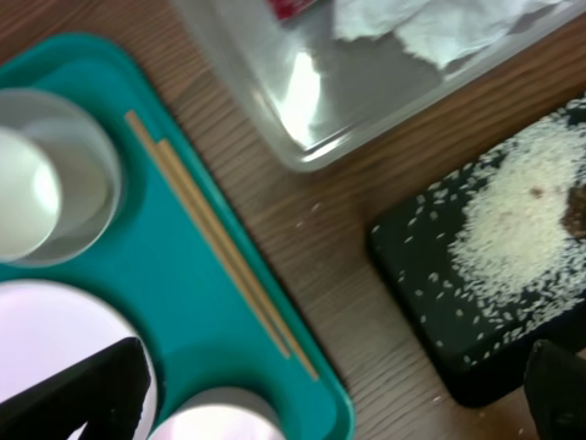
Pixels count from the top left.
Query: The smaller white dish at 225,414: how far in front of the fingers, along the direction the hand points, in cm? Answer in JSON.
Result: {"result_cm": 14.3}
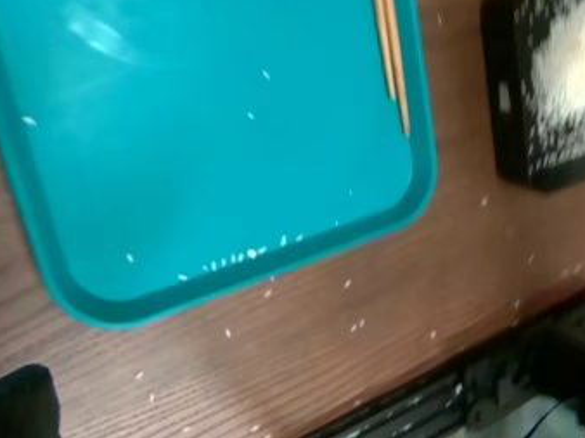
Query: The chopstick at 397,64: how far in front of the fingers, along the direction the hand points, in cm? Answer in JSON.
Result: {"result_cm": 37.6}
